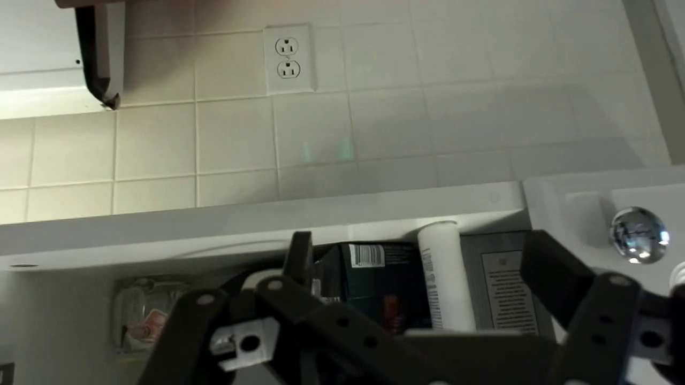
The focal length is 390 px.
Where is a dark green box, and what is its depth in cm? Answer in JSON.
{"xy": [385, 272], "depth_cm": 32.9}
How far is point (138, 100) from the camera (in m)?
0.567
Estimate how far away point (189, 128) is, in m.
0.560
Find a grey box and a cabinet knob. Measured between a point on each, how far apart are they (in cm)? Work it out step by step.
Grey box: pixel (506, 289), depth ≈ 34.2 cm
Cabinet knob: pixel (639, 236), depth ≈ 22.1 cm
Gap in the image plane ≈ 6.4 cm
Depth gap = 34.2 − 22.1 = 12.1 cm
Total distance = √(gap in the image plane² + depth gap²) = √(6.4² + 12.1²) = 13.7 cm
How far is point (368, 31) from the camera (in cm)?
60.9
